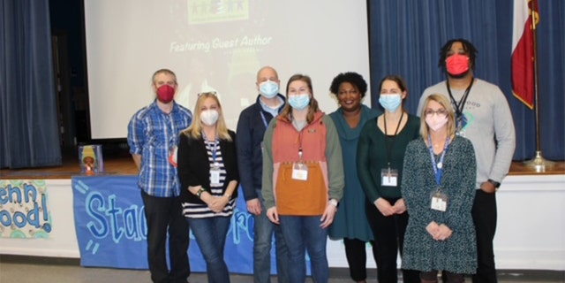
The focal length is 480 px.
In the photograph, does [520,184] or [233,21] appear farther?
[233,21]

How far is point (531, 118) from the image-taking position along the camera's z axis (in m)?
4.03

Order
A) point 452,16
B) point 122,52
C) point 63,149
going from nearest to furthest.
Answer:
point 452,16 < point 122,52 < point 63,149

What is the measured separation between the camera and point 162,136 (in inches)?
120

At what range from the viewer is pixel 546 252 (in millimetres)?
3264

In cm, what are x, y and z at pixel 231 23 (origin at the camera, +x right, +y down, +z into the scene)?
(-50, -116, 472)

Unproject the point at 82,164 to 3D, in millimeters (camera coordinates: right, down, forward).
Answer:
(-1728, 202, 4156)

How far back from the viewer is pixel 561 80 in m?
3.92

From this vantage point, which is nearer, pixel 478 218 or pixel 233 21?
pixel 478 218

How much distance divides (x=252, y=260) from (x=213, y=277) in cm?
79

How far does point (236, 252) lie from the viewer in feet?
11.8

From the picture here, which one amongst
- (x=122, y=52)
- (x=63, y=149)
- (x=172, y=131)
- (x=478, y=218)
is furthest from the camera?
(x=63, y=149)

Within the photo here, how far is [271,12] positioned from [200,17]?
0.74 metres

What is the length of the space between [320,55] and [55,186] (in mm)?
2590

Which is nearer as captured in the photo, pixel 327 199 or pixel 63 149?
pixel 327 199

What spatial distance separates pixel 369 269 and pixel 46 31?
13.2ft

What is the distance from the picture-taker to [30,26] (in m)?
5.01

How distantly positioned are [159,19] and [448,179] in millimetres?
3695

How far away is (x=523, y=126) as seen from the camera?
13.1 feet

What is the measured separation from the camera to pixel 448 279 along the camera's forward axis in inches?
96.1

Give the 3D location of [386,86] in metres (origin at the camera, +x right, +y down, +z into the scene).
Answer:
(0.55, -0.29, 2.56)

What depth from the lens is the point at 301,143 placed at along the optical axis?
254 centimetres

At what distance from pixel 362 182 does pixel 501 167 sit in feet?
2.38
